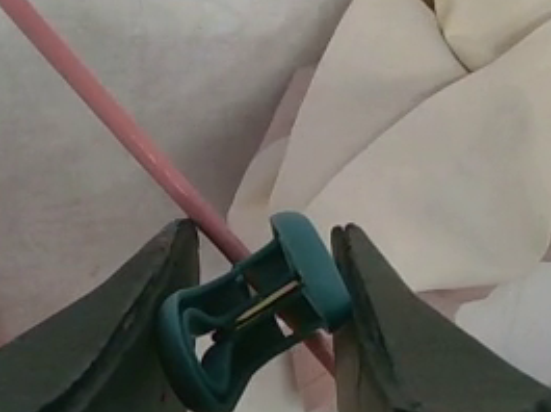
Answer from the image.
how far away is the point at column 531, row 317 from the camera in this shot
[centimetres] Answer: 37.8
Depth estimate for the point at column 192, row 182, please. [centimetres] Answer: 28.0
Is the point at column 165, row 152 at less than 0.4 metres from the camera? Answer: yes
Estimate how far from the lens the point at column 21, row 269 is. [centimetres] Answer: 24.9
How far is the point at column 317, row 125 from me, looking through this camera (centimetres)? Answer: 26.3
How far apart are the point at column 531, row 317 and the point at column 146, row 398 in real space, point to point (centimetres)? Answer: 31.6
